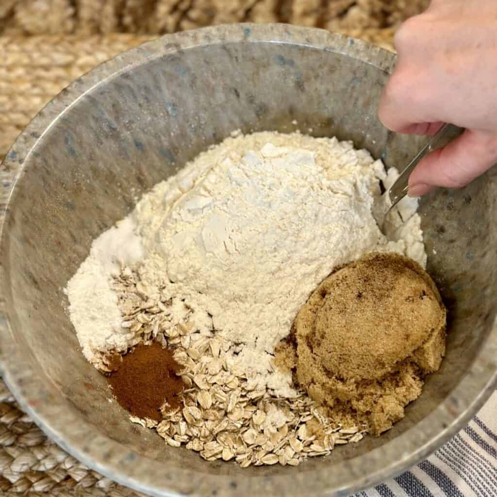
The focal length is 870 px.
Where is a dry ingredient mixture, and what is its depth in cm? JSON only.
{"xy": [239, 286], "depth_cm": 42.0}
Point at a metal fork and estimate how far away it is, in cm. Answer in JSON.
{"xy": [407, 171], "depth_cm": 42.0}
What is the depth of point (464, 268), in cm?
41.0
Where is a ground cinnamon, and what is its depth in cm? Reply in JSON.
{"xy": [147, 380], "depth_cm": 40.8}
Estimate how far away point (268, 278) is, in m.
0.418
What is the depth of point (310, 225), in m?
0.418
